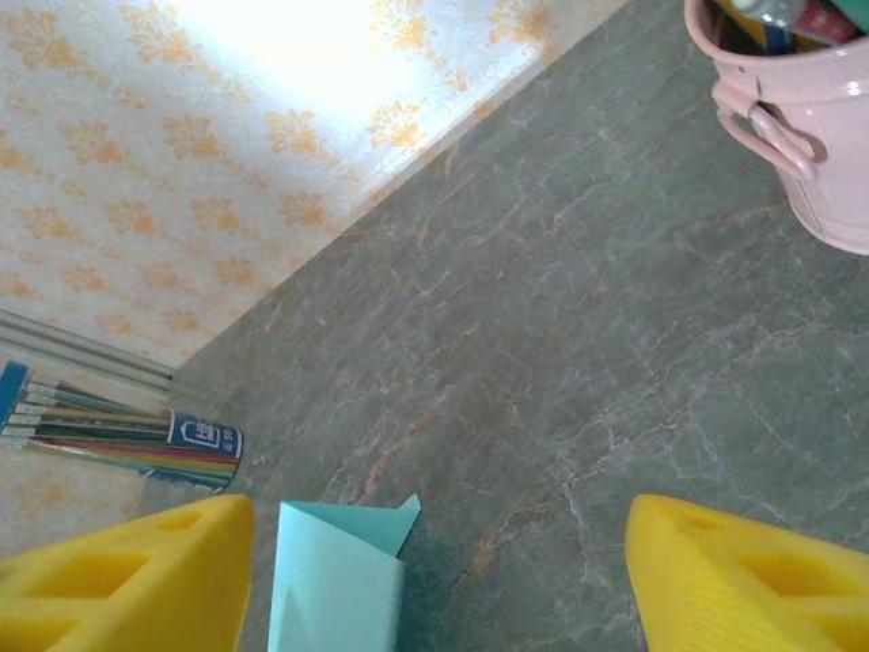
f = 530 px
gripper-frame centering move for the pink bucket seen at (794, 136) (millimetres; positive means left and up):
-112, 52
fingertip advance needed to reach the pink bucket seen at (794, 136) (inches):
4
